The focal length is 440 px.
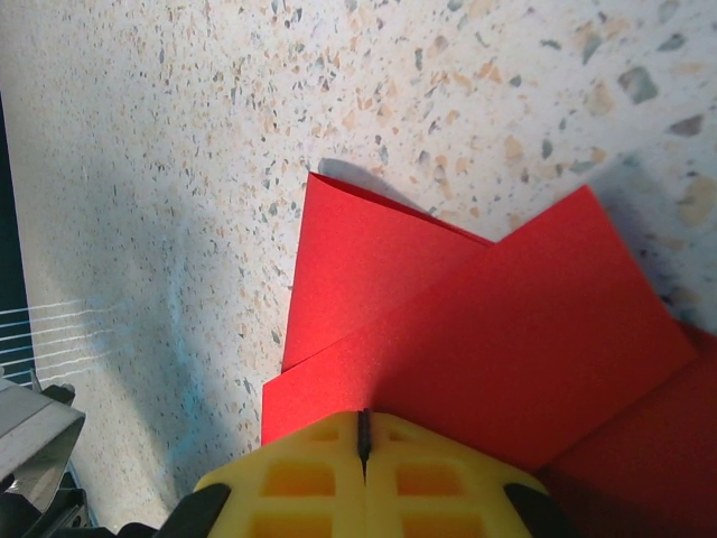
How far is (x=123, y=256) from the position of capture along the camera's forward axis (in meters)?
0.218

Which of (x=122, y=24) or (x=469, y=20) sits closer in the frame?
(x=469, y=20)

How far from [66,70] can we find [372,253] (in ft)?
0.875

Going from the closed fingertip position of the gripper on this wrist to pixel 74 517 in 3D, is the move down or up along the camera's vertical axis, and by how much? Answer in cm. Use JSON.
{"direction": "down", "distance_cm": 6.3}

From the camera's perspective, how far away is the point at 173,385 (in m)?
0.188

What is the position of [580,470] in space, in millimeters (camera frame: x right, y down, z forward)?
(32, 29, 64)

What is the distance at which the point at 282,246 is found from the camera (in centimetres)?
11.4

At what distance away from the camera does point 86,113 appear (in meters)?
0.233

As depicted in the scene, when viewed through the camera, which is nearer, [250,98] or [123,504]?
[250,98]

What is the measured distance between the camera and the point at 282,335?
11.9 centimetres

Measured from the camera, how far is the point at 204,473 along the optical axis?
17.5cm

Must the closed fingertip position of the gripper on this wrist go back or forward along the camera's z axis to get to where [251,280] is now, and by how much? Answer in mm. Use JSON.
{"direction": "forward", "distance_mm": 34}

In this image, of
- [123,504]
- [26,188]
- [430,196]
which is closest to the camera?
[430,196]

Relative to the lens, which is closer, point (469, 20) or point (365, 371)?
point (469, 20)

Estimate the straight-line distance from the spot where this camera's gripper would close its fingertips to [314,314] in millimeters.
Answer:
29

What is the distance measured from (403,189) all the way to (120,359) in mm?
228

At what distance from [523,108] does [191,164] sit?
0.117 meters

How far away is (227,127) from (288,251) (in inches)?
1.74

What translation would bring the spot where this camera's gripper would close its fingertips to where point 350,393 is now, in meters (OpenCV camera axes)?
(-0.004, -0.009, 0.002)

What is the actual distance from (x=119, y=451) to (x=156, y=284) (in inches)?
6.29

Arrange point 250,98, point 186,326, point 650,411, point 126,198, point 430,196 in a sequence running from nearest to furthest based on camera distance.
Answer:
point 650,411
point 430,196
point 250,98
point 186,326
point 126,198

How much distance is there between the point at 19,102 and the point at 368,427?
1.539ft

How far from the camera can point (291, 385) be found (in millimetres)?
110

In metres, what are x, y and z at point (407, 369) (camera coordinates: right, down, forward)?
(0.009, 0.018, 0.083)

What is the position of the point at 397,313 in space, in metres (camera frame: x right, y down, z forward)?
(0.007, 0.007, 0.083)

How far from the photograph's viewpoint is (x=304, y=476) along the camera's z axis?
7.0 centimetres

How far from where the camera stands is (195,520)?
0.054 metres
